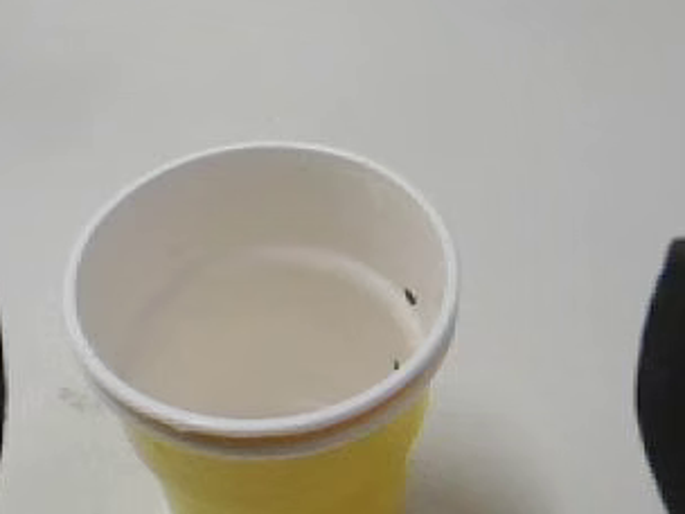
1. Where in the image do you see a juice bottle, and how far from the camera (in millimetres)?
The camera can't see the juice bottle from here.
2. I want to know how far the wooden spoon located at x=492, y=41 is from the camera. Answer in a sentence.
This image doesn't seem to have a wooden spoon in it.
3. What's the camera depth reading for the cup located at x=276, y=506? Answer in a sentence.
The cup located at x=276, y=506 is at a depth of 198 mm.
